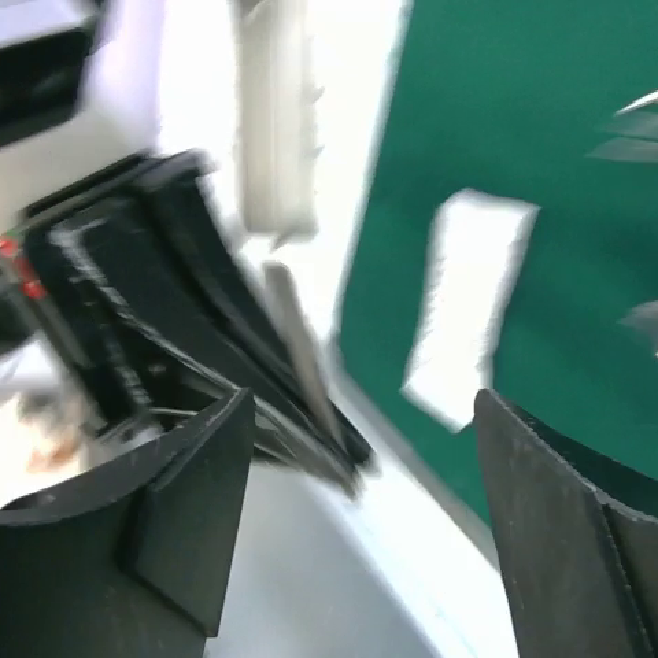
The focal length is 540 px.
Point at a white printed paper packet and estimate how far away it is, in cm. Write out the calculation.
Pixel: (481, 232)
Endpoints: (432, 416), (491, 196)
Span in the image = √((491 - 432)² + (416 - 196)²) = 228 px
Actual span ≈ 14.0 cm
Distance = focal length × actual span / span in the image = 540 × 14.0 / 228 = 33.2 cm
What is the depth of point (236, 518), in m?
0.130
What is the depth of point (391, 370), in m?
0.375
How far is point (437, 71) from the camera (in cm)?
31.5
